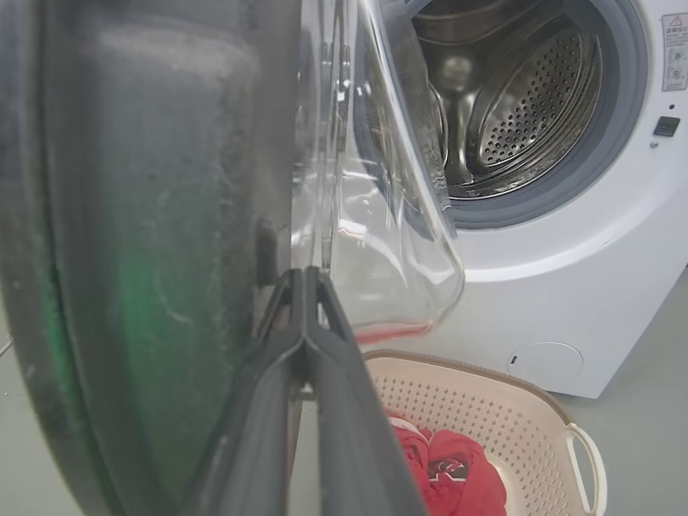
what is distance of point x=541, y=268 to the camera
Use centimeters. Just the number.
58.7
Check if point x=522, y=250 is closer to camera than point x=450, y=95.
Yes
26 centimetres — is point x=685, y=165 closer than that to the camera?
No
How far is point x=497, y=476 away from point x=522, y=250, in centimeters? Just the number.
31.3
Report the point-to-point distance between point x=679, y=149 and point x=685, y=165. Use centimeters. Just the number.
2.1
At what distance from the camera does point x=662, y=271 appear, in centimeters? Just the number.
55.5
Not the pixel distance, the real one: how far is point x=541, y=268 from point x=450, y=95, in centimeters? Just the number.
45.5
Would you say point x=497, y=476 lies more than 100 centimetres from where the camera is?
No
